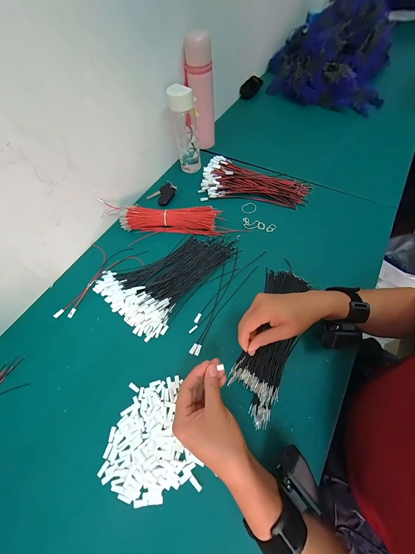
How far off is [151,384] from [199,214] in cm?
36.5

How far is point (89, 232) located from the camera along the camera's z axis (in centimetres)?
49.7

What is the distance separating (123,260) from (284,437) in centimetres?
45.3

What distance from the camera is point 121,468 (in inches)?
12.13

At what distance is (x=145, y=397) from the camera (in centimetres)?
35.0

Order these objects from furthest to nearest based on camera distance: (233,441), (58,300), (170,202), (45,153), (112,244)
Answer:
(170,202)
(112,244)
(58,300)
(45,153)
(233,441)

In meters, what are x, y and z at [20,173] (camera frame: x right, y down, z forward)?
(-0.302, -0.167, 0.339)

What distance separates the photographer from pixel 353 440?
1.260 feet

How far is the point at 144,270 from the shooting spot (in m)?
0.461

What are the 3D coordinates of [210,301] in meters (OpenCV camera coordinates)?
(0.006, 0.049, 0.425)

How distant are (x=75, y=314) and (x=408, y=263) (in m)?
1.275

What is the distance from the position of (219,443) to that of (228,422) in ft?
0.078

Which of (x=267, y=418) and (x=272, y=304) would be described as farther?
(x=267, y=418)

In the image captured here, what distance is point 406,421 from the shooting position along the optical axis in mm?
376

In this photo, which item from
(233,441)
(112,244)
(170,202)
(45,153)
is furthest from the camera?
(170,202)

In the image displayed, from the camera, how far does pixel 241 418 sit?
32.9cm

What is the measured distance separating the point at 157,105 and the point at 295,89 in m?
0.514

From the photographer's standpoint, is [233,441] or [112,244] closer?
[233,441]

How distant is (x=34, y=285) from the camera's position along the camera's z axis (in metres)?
0.436

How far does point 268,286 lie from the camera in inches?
17.20

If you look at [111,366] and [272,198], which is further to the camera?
[272,198]

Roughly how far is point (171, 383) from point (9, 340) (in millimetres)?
334

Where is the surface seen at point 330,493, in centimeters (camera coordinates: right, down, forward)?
(20.4, 35.8, 34.8)
